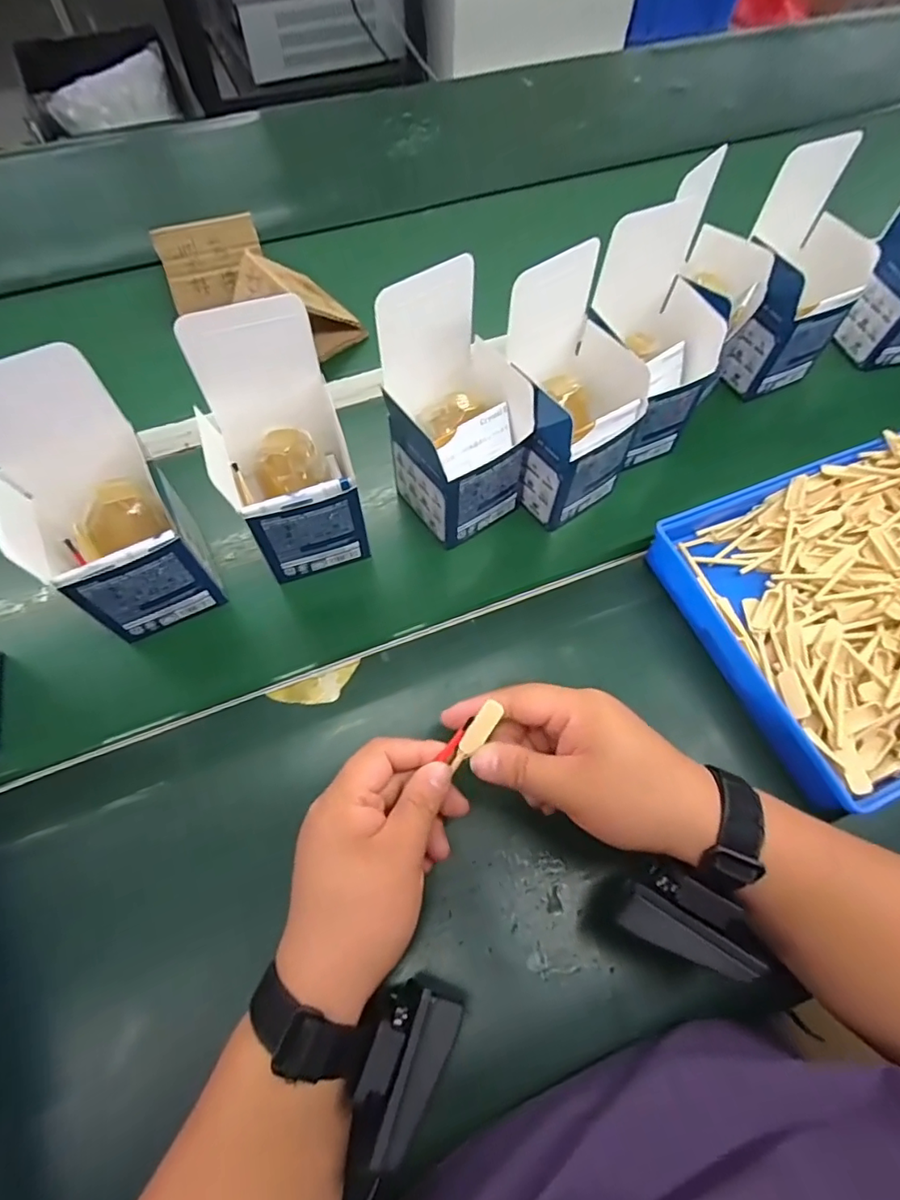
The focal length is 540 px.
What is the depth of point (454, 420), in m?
0.360
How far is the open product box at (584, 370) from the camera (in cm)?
42.1
